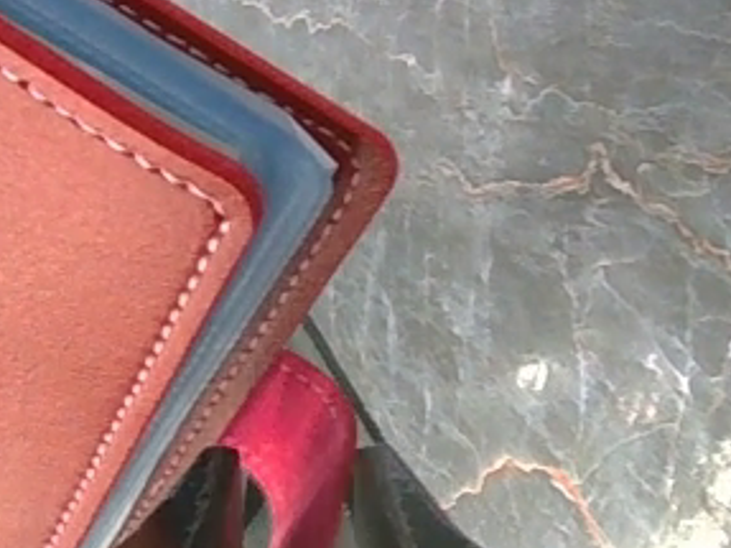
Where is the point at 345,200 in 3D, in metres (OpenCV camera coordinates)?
(-0.002, -0.008, 0.119)

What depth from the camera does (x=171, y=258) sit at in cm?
11.7

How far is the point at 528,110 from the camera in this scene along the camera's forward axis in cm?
23.0

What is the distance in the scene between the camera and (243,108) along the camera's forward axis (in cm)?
11.5

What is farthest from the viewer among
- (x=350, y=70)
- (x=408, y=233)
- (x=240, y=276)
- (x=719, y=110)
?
(x=350, y=70)

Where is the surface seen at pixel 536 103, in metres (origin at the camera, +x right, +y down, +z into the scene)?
(0.034, -0.034, 0.228)

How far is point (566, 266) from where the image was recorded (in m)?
0.22

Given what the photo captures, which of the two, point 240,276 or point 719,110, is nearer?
point 240,276

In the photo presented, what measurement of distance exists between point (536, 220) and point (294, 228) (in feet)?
0.40

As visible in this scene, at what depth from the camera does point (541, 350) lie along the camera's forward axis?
0.761 ft

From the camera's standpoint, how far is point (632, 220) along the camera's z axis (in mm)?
203

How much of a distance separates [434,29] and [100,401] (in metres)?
0.16

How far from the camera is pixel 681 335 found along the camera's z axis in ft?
0.64

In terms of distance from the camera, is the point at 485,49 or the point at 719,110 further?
the point at 485,49

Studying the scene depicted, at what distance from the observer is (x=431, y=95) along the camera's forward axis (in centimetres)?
26.6

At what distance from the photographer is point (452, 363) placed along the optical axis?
0.27 metres

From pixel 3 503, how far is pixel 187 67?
2.73 inches

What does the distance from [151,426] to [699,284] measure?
100 millimetres

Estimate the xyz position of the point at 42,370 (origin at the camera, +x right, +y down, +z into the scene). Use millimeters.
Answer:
(-40, 12, 133)

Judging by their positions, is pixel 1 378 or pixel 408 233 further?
pixel 408 233

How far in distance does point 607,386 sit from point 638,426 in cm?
1.1

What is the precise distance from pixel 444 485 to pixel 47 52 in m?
0.19

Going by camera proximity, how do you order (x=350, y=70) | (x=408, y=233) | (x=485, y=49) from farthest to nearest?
(x=350, y=70) > (x=408, y=233) > (x=485, y=49)
